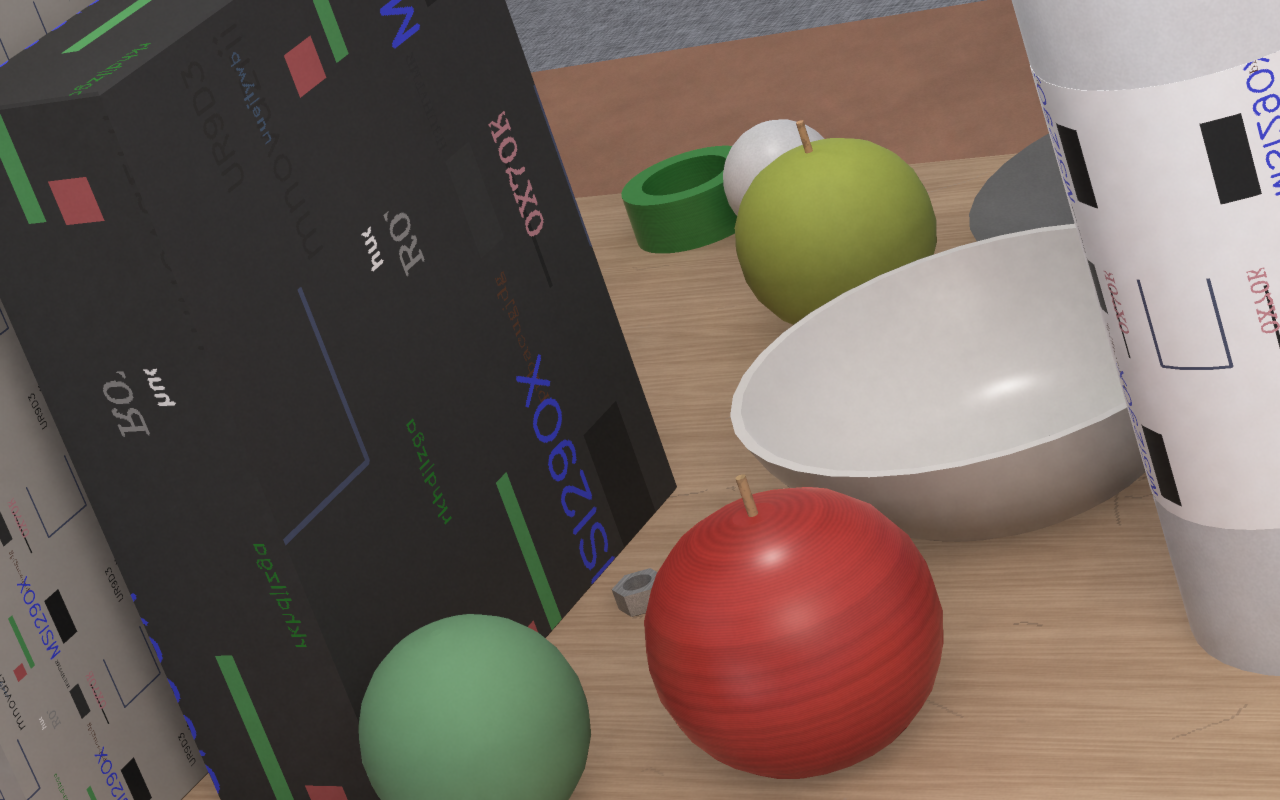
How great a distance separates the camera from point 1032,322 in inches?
35.20

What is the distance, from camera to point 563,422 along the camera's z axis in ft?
2.856

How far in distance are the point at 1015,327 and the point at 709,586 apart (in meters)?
0.207

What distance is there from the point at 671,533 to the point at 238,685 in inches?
5.86

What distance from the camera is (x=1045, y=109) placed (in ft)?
2.275

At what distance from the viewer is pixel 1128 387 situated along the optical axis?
28.26 inches

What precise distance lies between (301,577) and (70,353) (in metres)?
0.079

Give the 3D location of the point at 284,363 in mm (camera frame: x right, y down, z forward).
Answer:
(-88, -9, 771)

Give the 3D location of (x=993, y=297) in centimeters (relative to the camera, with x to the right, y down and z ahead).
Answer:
(10.2, -3.0, 89.9)

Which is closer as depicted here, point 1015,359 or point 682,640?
point 682,640

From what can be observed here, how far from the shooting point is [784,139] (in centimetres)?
105.1

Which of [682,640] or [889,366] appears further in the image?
[889,366]

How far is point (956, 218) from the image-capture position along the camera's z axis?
1.038 m

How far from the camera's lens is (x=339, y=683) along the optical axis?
30.86 inches

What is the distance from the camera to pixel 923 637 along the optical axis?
2.384ft

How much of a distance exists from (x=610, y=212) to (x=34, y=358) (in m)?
0.404

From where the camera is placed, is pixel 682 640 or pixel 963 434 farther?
pixel 963 434
